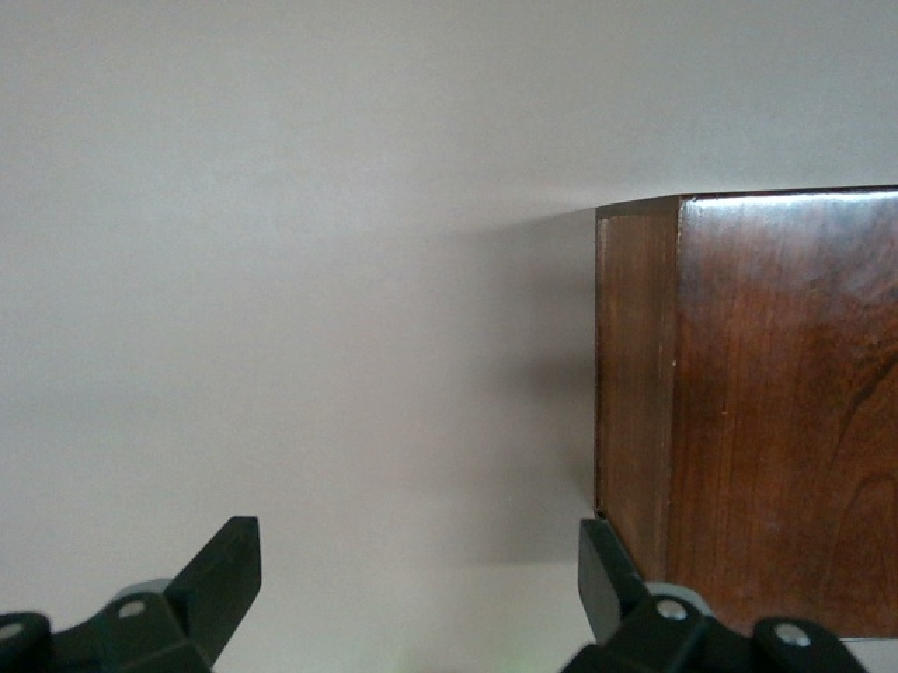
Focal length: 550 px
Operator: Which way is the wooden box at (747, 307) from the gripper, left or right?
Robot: Right
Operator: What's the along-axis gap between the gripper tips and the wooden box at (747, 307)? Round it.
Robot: 21 centimeters
